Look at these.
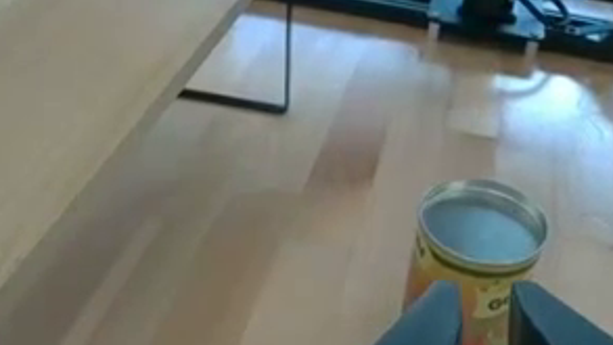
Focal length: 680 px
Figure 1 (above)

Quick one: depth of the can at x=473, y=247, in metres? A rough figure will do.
0.32 metres
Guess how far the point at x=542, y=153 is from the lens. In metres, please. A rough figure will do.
0.56 metres
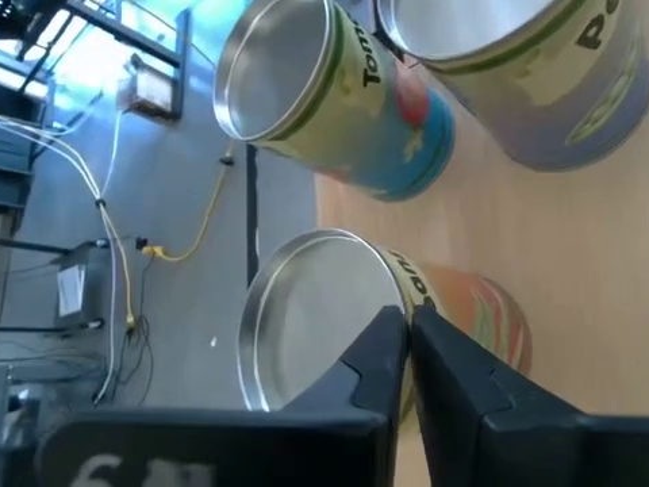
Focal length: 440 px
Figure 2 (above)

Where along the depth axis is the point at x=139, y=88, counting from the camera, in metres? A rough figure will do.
2.63 metres
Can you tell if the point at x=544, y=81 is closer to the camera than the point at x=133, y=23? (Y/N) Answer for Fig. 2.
Y
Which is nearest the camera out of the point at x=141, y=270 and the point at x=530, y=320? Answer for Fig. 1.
The point at x=530, y=320
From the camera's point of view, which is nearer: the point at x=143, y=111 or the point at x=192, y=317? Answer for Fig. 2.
The point at x=192, y=317
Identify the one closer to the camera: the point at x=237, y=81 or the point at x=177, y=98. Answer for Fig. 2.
The point at x=237, y=81
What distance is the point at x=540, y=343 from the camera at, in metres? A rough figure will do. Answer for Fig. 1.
0.08 metres
